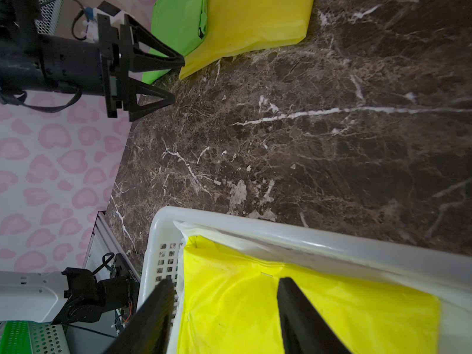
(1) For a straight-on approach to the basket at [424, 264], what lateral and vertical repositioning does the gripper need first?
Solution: right 10.7 centimeters and up 0.2 centimeters
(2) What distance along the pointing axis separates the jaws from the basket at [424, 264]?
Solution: ~1.3 centimeters
